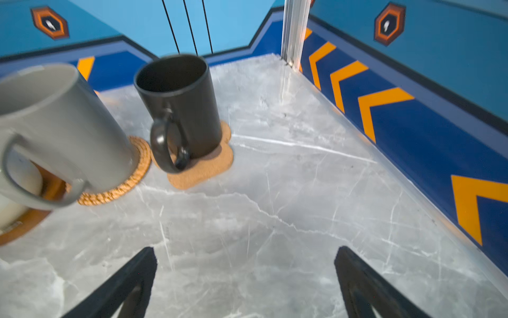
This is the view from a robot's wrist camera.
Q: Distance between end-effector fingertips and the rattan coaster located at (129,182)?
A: 20.4cm.
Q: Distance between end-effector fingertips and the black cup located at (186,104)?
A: 14.6cm.
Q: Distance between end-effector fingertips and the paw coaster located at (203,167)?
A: 15.8cm.
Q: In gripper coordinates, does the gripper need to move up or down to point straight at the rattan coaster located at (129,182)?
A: Down.
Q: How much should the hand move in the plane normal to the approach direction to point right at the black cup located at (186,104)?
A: 6.1cm left, 4.7cm up.
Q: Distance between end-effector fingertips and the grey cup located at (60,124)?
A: 18.6cm.
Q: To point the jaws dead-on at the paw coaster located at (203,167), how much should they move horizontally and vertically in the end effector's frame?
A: 5.7cm left, 3.5cm down.
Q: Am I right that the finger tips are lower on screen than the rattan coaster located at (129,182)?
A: Yes.
